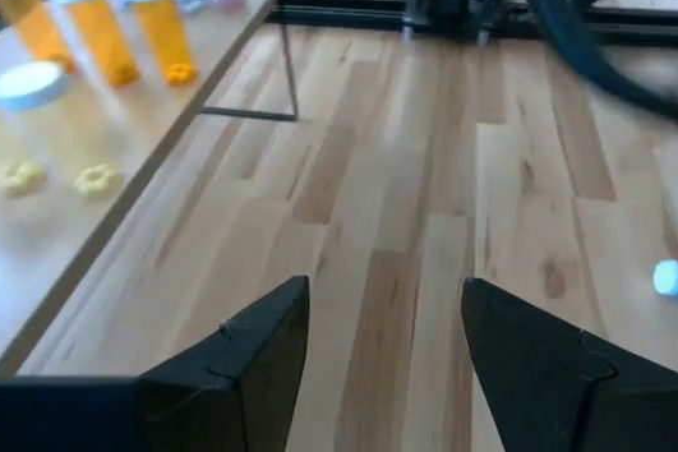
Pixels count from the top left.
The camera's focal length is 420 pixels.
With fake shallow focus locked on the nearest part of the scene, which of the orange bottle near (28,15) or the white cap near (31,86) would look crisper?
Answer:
The white cap.
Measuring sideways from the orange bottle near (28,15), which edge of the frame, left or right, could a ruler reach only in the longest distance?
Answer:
Right.
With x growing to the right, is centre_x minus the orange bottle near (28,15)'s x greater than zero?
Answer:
Yes.
